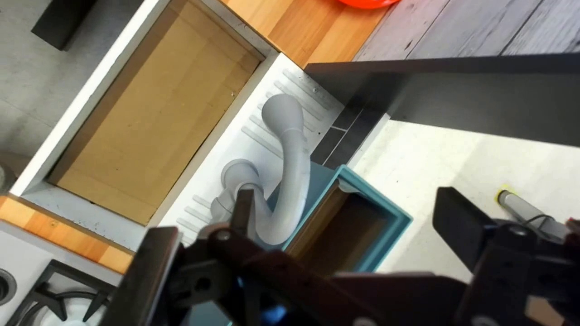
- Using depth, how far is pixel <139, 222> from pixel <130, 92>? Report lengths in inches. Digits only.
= 7.7
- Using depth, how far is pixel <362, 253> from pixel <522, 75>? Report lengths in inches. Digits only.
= 8.0
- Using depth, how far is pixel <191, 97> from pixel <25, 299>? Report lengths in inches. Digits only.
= 12.5
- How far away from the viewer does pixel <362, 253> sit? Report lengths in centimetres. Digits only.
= 31.6
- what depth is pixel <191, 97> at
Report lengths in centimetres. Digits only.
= 49.0
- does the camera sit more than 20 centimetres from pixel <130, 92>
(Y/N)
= Y.
